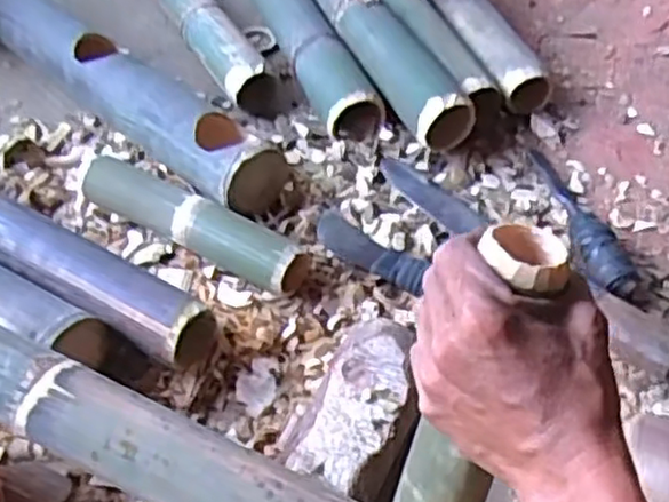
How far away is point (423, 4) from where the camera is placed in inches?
34.61

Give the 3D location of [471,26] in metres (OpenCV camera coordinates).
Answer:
(0.144, -0.234, 0.849)

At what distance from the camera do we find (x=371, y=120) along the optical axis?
79.1cm

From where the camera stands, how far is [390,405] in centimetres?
56.7

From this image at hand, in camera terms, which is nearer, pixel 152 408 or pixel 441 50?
pixel 152 408

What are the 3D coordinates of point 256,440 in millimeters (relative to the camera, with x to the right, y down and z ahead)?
(-57, 138, 601)

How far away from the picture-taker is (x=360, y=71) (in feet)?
2.646

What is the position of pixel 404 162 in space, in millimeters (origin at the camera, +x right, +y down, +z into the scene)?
(67, -84, 778)

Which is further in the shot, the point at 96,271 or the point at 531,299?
the point at 96,271

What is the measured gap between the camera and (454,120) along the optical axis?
2.447 ft

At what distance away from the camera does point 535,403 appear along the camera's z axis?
1.106ft

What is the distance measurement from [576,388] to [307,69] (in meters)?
0.554

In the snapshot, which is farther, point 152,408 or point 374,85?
point 374,85

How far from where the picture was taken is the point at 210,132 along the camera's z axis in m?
0.742

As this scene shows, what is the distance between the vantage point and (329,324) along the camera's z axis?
668mm

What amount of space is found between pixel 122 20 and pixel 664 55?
0.624 m

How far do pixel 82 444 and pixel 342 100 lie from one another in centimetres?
40.8

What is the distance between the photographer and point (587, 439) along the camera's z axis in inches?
12.97

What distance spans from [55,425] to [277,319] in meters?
0.208

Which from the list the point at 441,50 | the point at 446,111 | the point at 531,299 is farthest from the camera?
the point at 441,50

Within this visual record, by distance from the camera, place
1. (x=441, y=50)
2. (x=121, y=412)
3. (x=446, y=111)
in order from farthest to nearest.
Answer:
(x=441, y=50), (x=446, y=111), (x=121, y=412)

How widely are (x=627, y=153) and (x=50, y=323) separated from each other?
1.777ft

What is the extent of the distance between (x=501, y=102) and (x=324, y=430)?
401 millimetres
